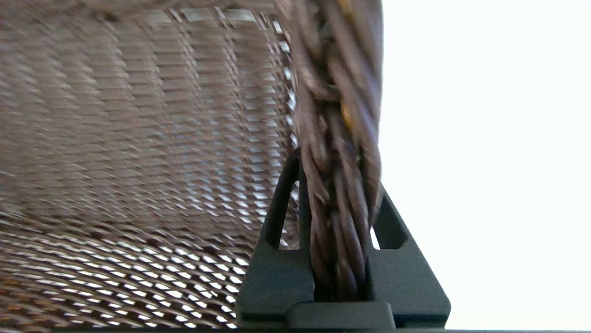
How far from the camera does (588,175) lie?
0.888ft
